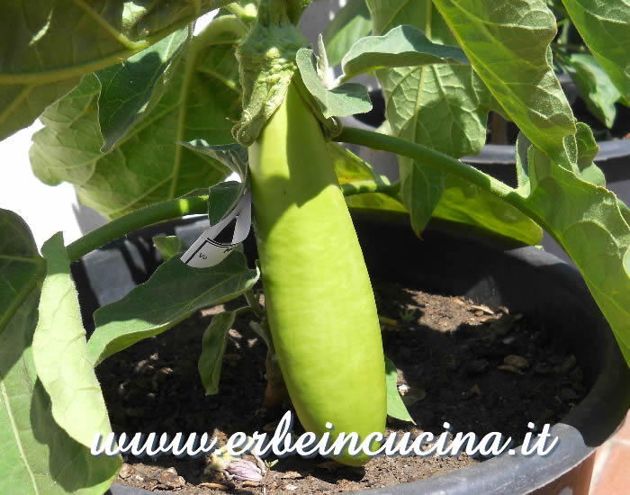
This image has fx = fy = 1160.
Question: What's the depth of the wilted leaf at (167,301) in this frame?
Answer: about 0.603 metres

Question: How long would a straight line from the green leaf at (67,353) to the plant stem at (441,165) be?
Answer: about 0.229 metres

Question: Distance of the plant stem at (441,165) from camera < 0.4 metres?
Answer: no

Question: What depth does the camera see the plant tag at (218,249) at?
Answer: about 0.599 metres

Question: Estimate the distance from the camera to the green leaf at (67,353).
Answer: about 0.534 metres

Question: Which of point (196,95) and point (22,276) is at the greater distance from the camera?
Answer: point (196,95)

